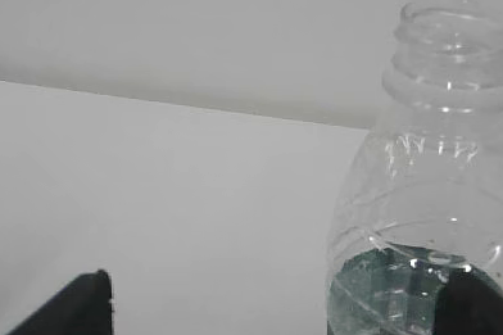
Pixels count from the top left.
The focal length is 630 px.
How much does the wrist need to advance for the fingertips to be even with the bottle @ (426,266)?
39 mm
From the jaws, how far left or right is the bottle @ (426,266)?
right 42 mm
